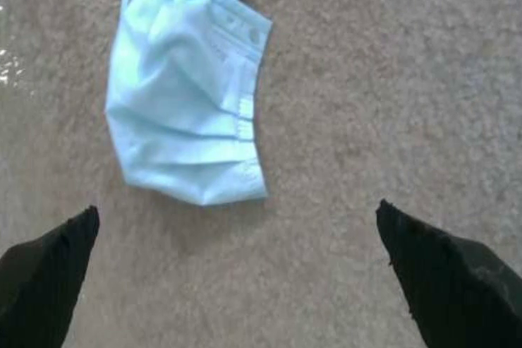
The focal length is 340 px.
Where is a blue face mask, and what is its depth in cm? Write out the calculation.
Pixel: (190, 99)
Edge pixels: (108, 81), (256, 86)
Size in pixels = √((256 - 108)² + (86 - 81)²) = 148 px
Physical size ≈ 7.8 cm
Depth = focal length · physical size / size in pixels = 340 · 7.8 / 148 = 17.9 cm
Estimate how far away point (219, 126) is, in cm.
18.3
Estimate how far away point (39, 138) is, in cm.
22.7
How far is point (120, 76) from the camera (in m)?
0.17
